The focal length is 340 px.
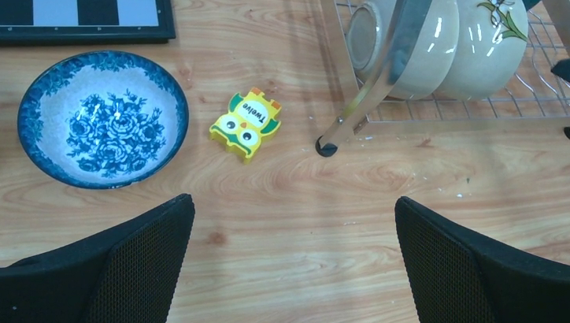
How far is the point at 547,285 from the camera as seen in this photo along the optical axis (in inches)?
2.34

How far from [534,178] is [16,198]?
21.86 inches

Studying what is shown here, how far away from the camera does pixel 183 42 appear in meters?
0.37

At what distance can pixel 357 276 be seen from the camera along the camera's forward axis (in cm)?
32.4

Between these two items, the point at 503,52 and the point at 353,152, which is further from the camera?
the point at 353,152

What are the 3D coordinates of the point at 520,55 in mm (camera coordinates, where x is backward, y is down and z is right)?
(-299, -96, 214)

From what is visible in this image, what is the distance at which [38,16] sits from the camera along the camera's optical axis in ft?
1.03

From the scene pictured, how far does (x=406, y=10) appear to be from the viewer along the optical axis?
206 millimetres

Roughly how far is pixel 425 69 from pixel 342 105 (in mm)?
117

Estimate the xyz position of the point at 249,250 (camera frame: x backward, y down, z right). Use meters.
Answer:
(-0.309, 0.080, -0.032)

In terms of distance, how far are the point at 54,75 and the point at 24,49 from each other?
0.299ft

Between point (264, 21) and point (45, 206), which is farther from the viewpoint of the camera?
point (264, 21)

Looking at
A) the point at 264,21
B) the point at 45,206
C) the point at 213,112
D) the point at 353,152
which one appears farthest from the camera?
the point at 264,21

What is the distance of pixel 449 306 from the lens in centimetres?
9.7

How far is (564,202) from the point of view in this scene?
420 millimetres

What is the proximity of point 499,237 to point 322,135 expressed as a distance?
0.24 metres

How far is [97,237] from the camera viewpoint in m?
0.10

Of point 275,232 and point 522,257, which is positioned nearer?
point 522,257

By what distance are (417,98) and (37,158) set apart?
0.32 meters

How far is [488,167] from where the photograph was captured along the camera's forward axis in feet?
1.34

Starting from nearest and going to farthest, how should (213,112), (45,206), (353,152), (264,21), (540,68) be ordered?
(45,206), (213,112), (353,152), (264,21), (540,68)

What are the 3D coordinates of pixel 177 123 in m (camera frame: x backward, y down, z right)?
(-0.290, -0.032, -0.091)

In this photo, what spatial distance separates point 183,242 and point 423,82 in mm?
249
